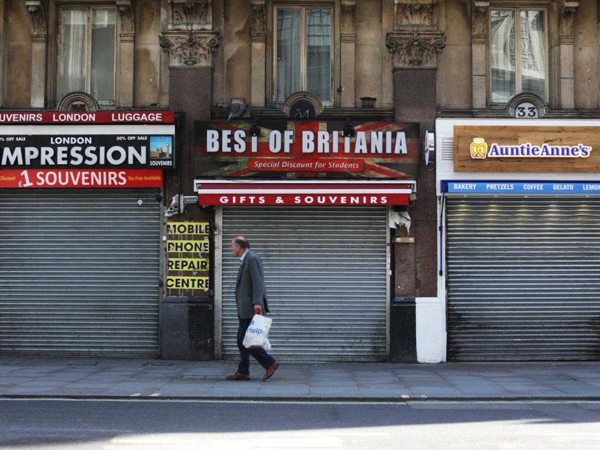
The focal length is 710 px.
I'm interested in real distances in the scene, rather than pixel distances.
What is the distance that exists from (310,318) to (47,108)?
21.6 ft

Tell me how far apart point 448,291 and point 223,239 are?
4.40 m

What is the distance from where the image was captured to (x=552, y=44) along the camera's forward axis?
14.1 meters

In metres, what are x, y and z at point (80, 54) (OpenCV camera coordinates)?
(-4.41, -3.43, 14.40)

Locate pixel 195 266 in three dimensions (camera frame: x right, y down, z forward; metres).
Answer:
(-1.95, 0.77, 13.44)

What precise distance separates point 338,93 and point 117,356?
6.64 metres

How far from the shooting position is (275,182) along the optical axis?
13.2 metres

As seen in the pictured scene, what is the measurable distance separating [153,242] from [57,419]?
6062 millimetres

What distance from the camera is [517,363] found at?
13.4 m

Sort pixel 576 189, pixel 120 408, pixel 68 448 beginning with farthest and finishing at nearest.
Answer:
pixel 576 189 > pixel 120 408 > pixel 68 448

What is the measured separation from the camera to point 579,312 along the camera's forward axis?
13604mm

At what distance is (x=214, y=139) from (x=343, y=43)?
126 inches

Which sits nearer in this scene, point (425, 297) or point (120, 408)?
point (120, 408)

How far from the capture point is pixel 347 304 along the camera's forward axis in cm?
1352

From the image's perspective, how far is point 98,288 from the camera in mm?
13678

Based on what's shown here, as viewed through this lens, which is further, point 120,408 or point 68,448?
point 120,408

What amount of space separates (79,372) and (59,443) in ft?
17.2

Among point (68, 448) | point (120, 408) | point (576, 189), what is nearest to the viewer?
point (68, 448)

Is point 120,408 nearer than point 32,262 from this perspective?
Yes

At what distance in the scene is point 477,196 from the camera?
44.4 ft

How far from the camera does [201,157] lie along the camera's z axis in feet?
44.2

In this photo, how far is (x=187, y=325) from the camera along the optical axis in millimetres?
13353

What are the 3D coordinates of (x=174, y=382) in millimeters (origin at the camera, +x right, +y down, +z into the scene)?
(-1859, 2344, 10623)
